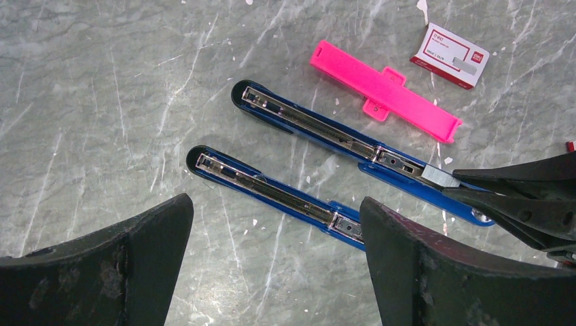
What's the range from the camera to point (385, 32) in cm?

Looks like 29.5cm.

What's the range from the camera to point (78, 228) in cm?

Looks like 28.2cm.

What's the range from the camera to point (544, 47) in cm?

Looks like 30.2cm.

